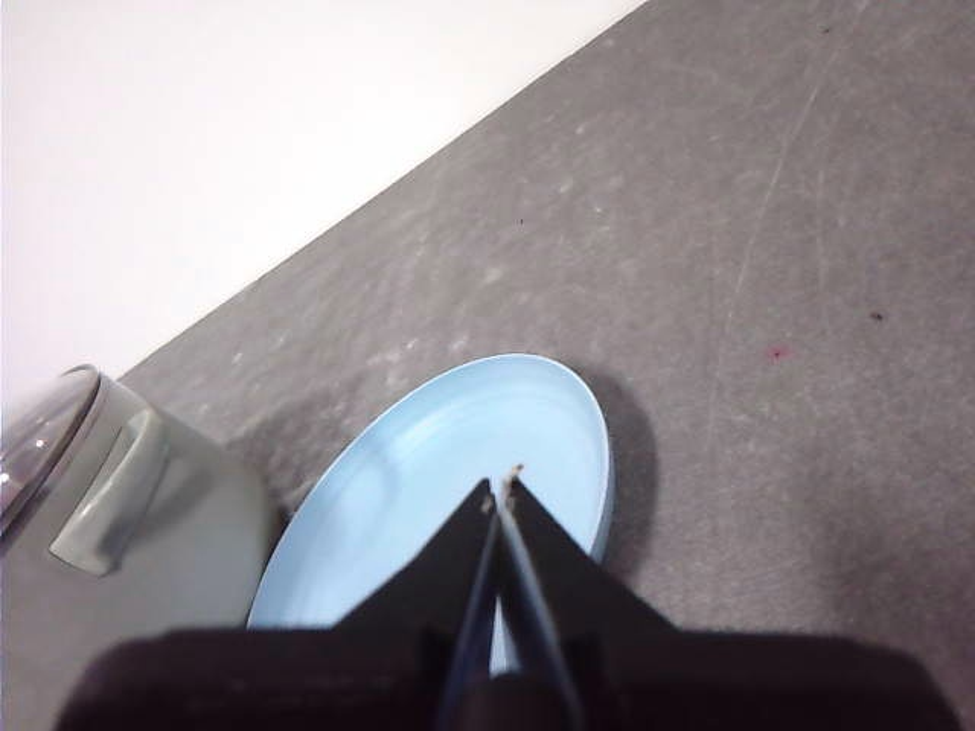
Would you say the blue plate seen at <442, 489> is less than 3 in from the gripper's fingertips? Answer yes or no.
no

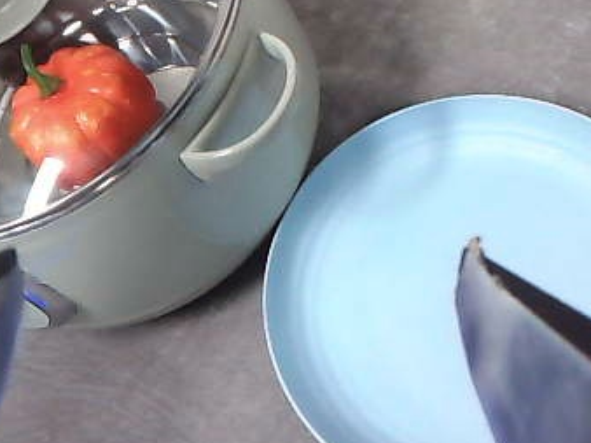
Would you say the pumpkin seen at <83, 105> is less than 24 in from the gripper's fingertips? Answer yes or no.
yes

